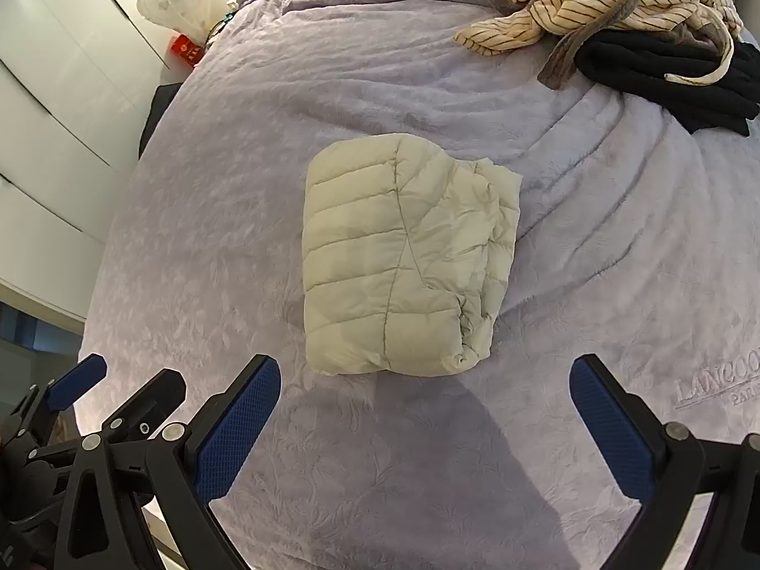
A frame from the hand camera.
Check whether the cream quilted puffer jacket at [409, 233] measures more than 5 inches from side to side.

Yes.

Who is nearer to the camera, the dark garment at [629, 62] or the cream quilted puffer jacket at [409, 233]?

cream quilted puffer jacket

